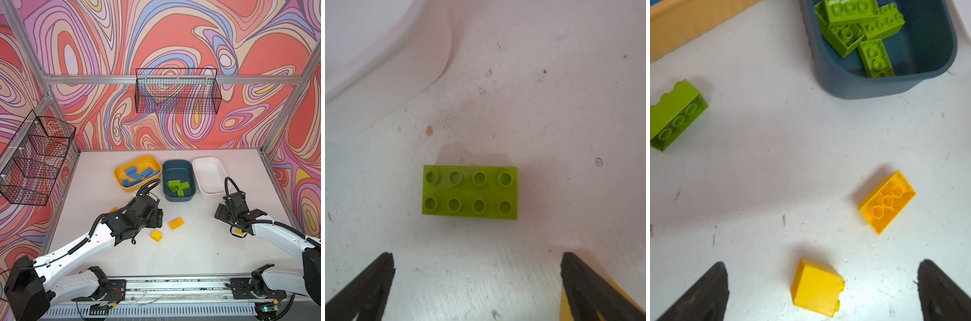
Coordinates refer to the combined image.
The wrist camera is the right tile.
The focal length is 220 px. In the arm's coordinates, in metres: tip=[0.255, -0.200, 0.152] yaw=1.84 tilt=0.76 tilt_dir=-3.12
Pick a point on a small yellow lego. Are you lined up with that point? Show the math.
Small yellow lego: pixel (817, 287)
Spot straight below the gripper: (786, 242)
Gap right in the image ≈ 0.026 m
Gap up in the image ≈ -0.033 m
Image right, in the arm's axes = (cos(yaw), sin(yaw)) = (cos(1.84), sin(1.84)) = (-0.266, 0.964)
Image up, in the arm's axes = (-sin(yaw), cos(yaw)) = (-0.964, -0.266)
Move = gap right · image right + gap up · image up = 0.026 · (-0.266, 0.964) + (-0.033) · (-0.964, -0.266) = (0.025, 0.034) m
Target = tip + move = (0.255, -0.200) + (0.025, 0.034) = (0.280, -0.166) m
Length of the move = √(0.025² + 0.034²) = 0.042 m
Lined up (within 0.02 m)? 0.042 ≥ 0.02, so no
